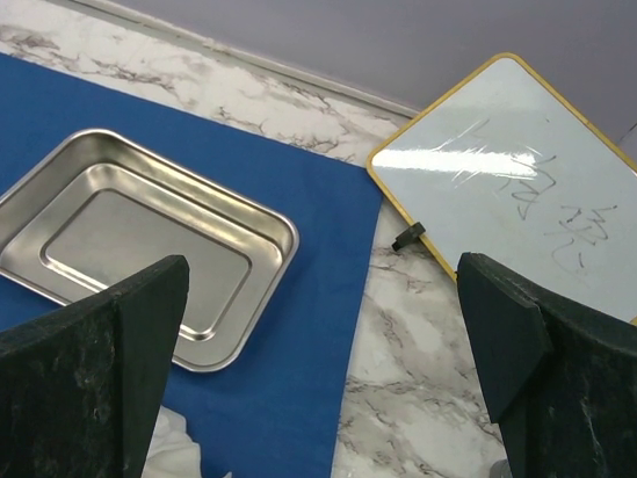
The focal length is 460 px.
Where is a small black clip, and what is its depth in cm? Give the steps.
Pixel: (414, 232)
Endpoints: (392, 249), (422, 226)
Span in pixels = √((422 - 392)² + (249 - 226)²) = 38 px
Real span ≈ 4.1 cm
Depth = focal length · real span / span in pixels = 460 · 4.1 / 38 = 49.6 cm
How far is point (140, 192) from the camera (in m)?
0.458
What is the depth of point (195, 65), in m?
0.579
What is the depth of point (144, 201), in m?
0.453
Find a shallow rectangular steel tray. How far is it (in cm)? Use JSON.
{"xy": [105, 207], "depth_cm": 44.1}
